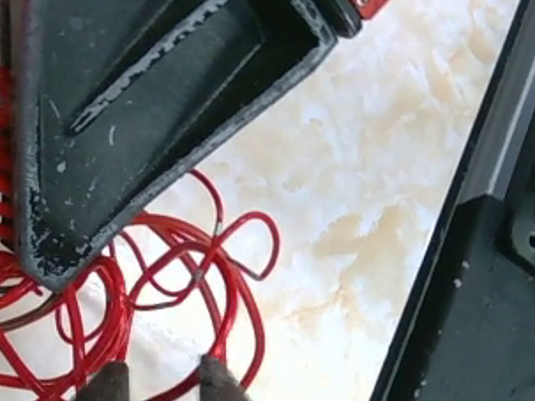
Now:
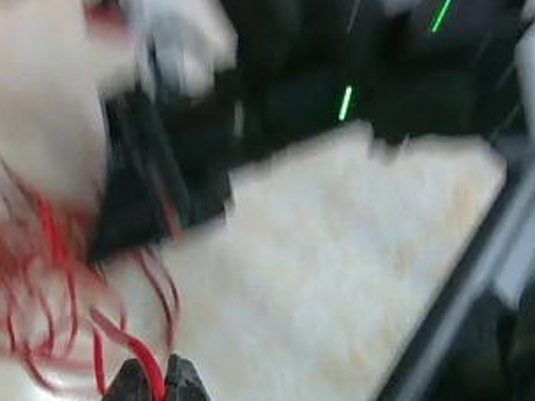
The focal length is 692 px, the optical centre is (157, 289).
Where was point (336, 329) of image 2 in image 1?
[406, 41]
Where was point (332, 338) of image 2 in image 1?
[403, 56]
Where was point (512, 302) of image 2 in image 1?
out of view
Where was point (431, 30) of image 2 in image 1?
moved
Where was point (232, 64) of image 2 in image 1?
out of view
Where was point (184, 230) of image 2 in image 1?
out of view
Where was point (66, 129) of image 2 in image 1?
out of view
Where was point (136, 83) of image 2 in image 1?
out of view
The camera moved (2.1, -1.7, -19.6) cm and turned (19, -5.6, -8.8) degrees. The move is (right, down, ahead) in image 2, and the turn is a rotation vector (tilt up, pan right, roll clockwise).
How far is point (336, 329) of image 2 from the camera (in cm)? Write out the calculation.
In image 1: (406, 41)
Lens distortion: small
Without the rotation = (406, 41) rotated by (-19, 5.6, 8.8) degrees = (488, 320)
Shift in x = 488 - 336 = 152 px
Pixels from centre = 488 - 157 = 331 px
Depth = (focal length * move right - pixels from centre * move ahead) / shift = (692 * 2.1 - 331 * (-19.6)) / 152 = (1453.2 - (-6487.6)) / 152 = 7940.8 / 152 = 52.2 cm
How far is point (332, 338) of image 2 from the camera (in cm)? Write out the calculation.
In image 1: (403, 56)
Lens distortion: small
Without the rotation = (403, 56) rotated by (-19, 5.6, 8.8) degrees = (485, 333)
Shift in x = 485 - 332 = 153 px
Pixels from centre = 485 - 157 = 328 px
Depth = (focal length * move right - pixels from centre * move ahead) / shift = (692 * 2.1 - 328 * (-19.6)) / 153 = (1453.2 - (-6428.8)) / 153 = 7882 / 153 = 51.5 cm
